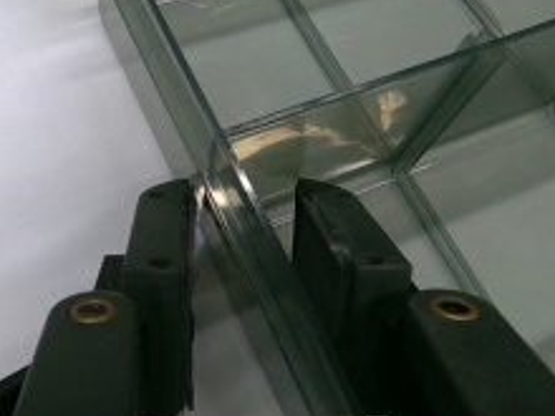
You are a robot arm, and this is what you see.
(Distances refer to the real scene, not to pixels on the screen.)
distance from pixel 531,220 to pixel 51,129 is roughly eleven centimetres
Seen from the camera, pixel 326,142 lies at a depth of nine centimetres.
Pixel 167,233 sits eight centimetres from the camera.
